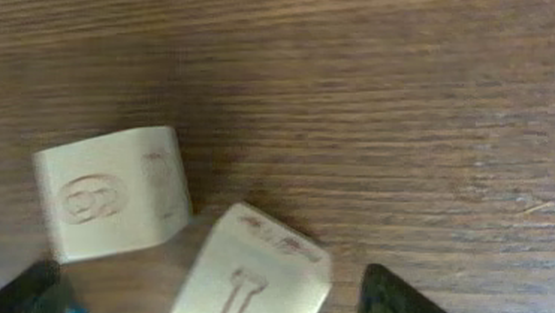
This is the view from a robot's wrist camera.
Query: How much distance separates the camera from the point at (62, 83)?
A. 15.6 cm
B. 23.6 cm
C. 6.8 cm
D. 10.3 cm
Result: A.
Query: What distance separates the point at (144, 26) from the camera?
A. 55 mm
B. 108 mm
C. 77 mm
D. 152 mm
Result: D.
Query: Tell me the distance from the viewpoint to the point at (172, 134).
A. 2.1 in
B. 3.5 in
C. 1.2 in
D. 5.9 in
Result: D.
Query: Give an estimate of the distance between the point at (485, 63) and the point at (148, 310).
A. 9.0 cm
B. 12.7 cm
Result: B.
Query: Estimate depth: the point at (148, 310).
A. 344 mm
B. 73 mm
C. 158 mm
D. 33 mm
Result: C.
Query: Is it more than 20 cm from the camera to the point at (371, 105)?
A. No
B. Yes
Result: A.
